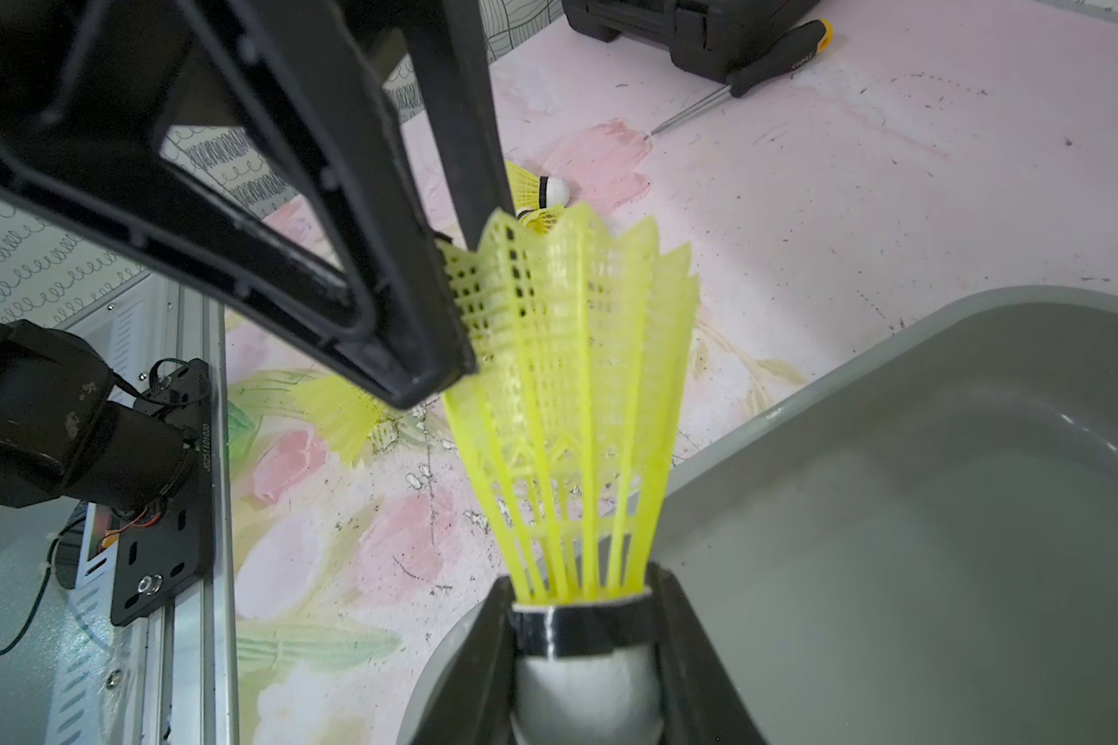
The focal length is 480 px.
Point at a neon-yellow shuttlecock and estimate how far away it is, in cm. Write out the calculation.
Pixel: (534, 458)
Opposite edges: (446, 408), (680, 401)
Size in the image = sqrt((680 - 446)^2 + (408 - 401)^2) = 234 px
Physical size: about 4.2 cm
Distance = focal length * physical size / size in the image = 480 * 4.2 / 234 = 8.6 cm
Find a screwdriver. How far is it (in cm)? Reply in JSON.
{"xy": [803, 40], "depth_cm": 38.3}
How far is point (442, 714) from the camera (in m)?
0.062
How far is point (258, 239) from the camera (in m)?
0.080
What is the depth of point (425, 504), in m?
0.306
